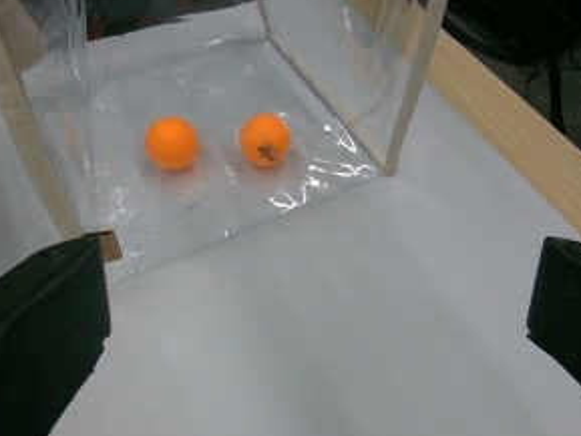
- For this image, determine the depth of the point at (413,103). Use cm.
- 30.4 cm.
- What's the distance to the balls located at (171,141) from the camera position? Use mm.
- 323 mm.
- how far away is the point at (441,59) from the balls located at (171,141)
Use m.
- 0.320 m.
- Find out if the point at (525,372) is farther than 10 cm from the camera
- Yes.
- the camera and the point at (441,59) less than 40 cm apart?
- No.
